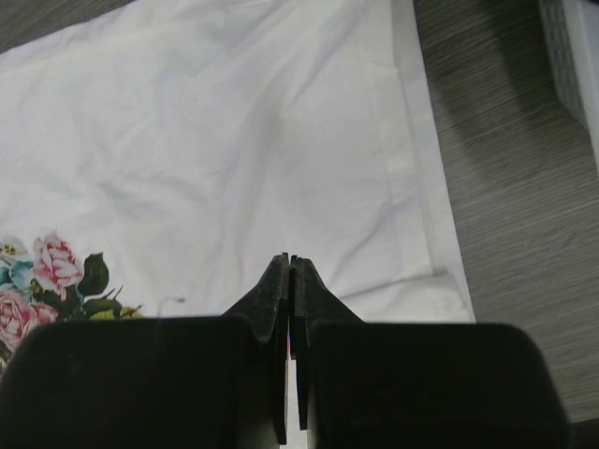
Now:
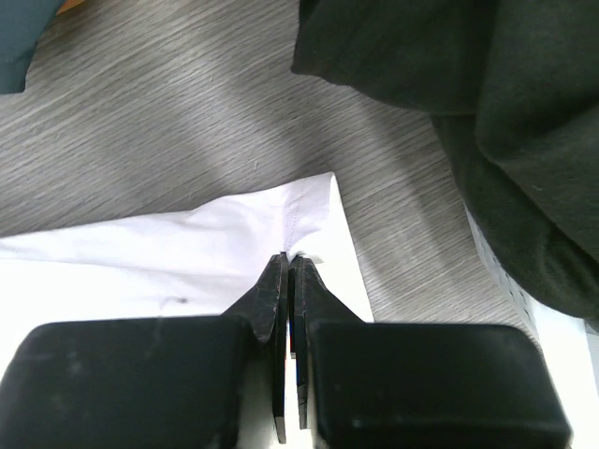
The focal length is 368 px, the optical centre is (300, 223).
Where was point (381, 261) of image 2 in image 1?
[456, 101]
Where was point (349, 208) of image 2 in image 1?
[429, 49]
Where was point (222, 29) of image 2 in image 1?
out of view
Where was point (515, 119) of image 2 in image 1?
out of view
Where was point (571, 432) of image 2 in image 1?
on the gripper
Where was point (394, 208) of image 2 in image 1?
[474, 49]
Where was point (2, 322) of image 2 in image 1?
[155, 131]
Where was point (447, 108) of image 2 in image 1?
moved
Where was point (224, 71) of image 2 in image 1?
out of view
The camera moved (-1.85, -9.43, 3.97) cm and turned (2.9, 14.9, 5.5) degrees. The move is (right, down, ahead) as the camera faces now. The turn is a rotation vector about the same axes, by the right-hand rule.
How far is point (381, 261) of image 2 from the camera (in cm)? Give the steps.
Match in image 1: (456, 101)
Lens distortion: small
Corrected for the turn = (456, 101) rotated by (-2.9, -14.9, -5.5) degrees = (341, 120)
Parallax in y = 120 - 261 = -141 px
Pixels from centre = 120 - 223 = -103 px
Depth = (focal length * move down - pixels from centre * move ahead) / parallax = (368 * (-9.43) - (-103) * 3.97) / (-141) = (-3470.24 - (-408.91)) / (-141) = -3061.33 / (-141) = 21.7 cm
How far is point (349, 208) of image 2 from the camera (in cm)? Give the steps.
Match in image 1: (429, 49)
Lens distortion: small
Corrected for the turn = (429, 49) rotated by (-2.9, -14.9, -5.5) degrees = (312, 73)
Parallax in y = 73 - 208 = -135 px
Pixels from centre = 73 - 223 = -150 px
Depth = (focal length * move down - pixels from centre * move ahead) / parallax = (368 * (-9.43) - (-150) * 3.97) / (-135) = (-3470.24 - (-595.5)) / (-135) = -2874.74 / (-135) = 21.3 cm
